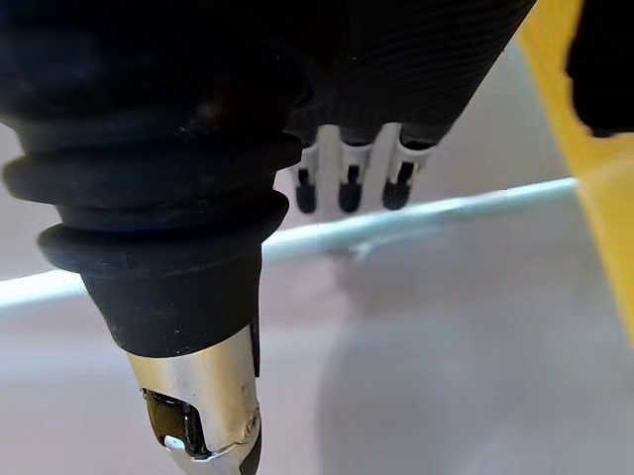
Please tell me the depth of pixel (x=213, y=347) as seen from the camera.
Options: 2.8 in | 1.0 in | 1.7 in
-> 2.8 in
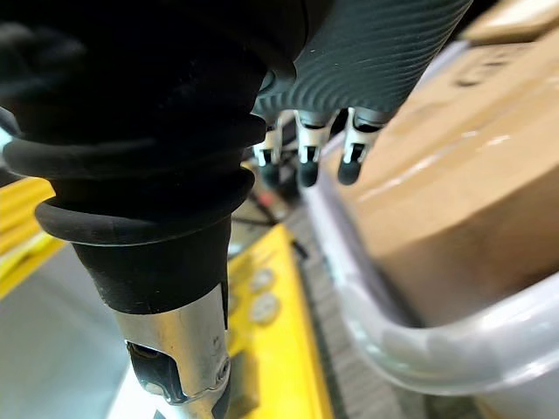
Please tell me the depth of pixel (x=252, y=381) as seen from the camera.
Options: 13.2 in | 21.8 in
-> 21.8 in
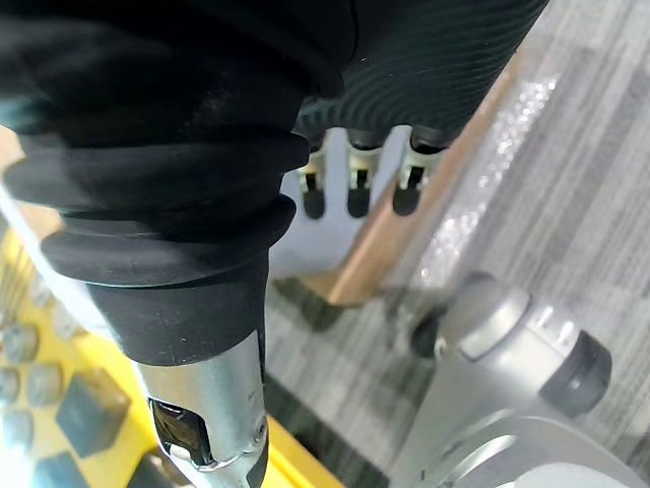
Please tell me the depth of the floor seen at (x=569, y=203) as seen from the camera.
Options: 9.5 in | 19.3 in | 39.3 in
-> 19.3 in
